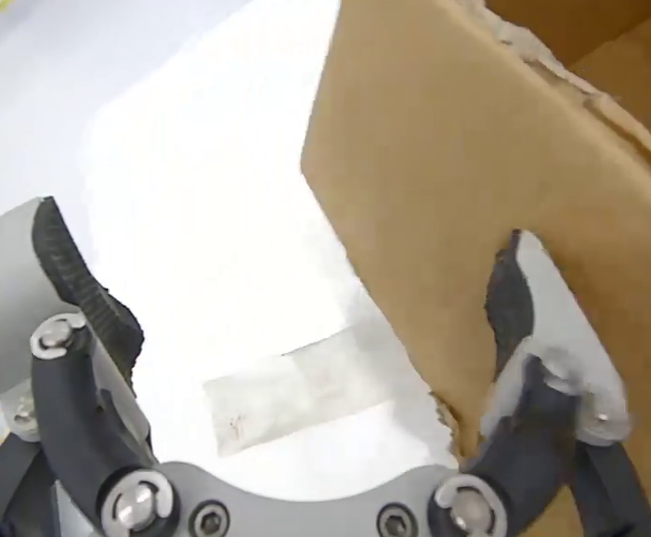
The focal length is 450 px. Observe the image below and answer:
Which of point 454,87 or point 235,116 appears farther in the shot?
point 235,116

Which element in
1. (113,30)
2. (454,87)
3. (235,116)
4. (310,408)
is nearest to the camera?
(454,87)

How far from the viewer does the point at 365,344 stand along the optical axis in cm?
28.0

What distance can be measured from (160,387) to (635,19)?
0.394 metres

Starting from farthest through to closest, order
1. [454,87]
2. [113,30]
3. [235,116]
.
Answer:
[113,30]
[235,116]
[454,87]

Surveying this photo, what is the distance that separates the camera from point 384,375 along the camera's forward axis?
0.899 feet

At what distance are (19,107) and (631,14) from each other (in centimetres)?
220.5

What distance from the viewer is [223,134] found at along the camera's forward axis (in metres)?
0.362

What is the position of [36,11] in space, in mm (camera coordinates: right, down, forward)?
(-1433, -1263, 1951)

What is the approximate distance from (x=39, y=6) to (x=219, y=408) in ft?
8.381

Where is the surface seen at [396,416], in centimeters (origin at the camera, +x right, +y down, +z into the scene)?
(4.0, 8.4, 26.8)

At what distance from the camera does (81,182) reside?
146.7 cm

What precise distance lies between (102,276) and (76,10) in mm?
2087

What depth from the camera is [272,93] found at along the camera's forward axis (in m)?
0.354

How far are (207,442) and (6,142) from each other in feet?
6.589

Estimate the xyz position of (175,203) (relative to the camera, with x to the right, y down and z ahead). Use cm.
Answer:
(-12.4, -5.3, 35.9)

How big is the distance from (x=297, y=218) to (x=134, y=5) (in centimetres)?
184.3

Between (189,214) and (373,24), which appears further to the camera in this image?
(189,214)

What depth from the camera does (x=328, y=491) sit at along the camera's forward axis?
273 millimetres

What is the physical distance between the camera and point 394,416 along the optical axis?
0.269m

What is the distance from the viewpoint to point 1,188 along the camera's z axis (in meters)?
1.638

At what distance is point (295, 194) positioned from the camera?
322 mm

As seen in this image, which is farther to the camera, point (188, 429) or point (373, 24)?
point (188, 429)
